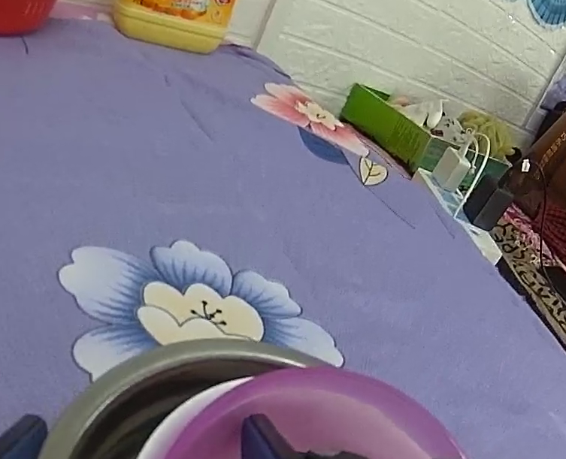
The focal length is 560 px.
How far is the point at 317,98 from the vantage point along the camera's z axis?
986 mm

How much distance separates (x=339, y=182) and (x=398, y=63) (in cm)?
62.5

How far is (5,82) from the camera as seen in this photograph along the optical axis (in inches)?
15.89

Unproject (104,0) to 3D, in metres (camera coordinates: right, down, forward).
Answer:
(-0.229, -0.319, 0.694)

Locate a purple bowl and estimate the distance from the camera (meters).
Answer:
(351, 430), 0.154 meters

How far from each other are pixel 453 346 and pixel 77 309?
0.237 m

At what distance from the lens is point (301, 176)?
46.9cm

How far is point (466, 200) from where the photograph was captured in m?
0.772

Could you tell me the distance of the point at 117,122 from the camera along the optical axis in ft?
1.361

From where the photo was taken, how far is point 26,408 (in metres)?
0.182

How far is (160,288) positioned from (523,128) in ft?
4.362

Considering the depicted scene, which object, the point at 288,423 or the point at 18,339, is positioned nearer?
the point at 288,423

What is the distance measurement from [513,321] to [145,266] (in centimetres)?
29.8

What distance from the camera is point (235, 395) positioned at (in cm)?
14.3

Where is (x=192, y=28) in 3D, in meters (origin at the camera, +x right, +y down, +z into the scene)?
(-0.103, -0.252, 0.662)

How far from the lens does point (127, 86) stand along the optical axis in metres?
0.488

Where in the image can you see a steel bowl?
[194,350]

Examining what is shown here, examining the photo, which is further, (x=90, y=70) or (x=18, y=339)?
(x=90, y=70)

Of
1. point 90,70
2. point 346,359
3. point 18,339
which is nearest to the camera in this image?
point 18,339
